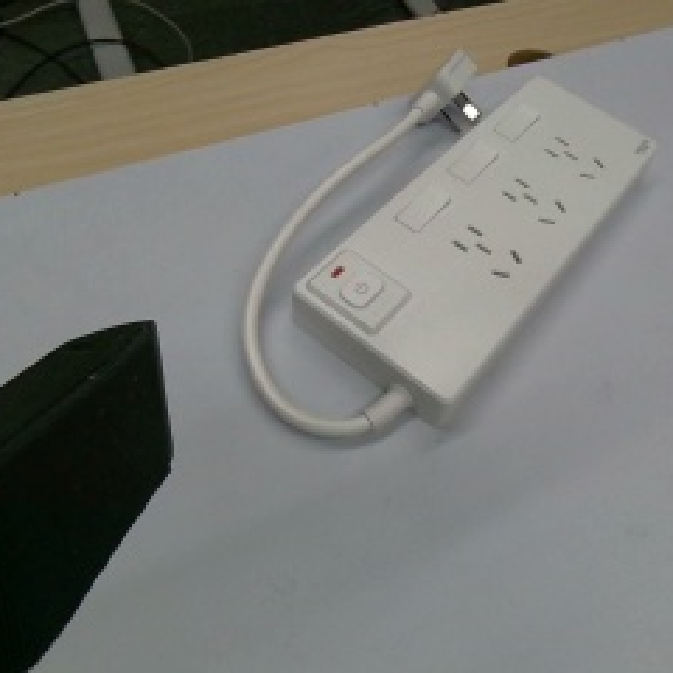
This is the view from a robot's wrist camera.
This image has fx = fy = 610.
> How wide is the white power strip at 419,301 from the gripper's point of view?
approx. 84 mm
